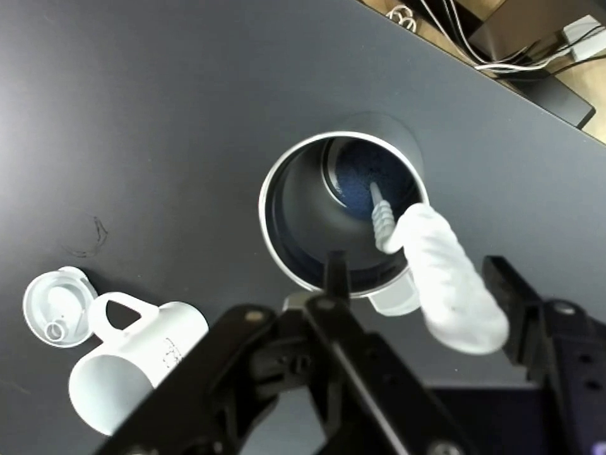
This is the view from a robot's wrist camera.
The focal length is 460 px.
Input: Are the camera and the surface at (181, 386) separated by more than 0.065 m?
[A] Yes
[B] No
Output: A
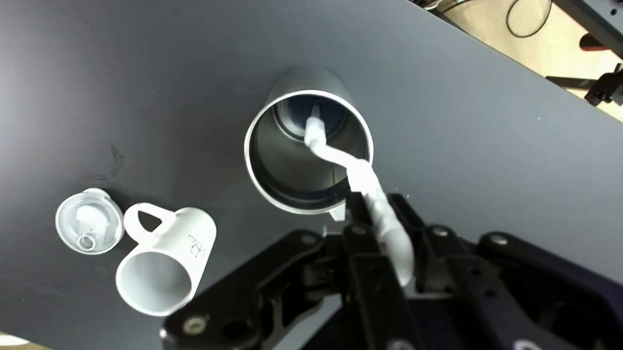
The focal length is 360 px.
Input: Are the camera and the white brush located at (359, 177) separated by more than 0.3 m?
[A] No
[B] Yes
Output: A
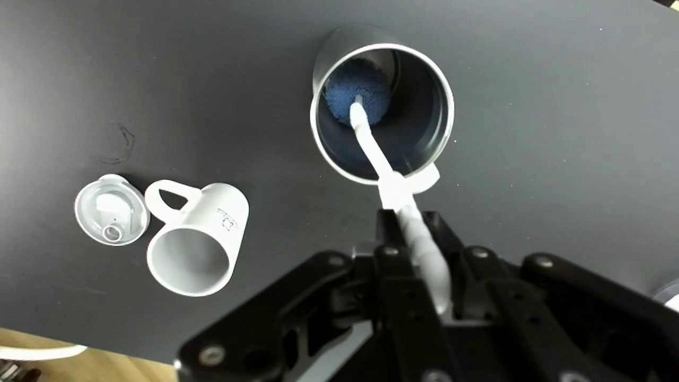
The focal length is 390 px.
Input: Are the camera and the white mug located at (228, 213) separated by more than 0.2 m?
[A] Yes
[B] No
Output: A
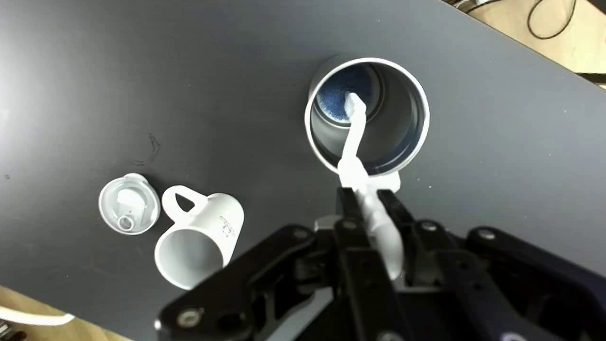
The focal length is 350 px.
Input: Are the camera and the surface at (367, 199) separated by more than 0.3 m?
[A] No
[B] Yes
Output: A
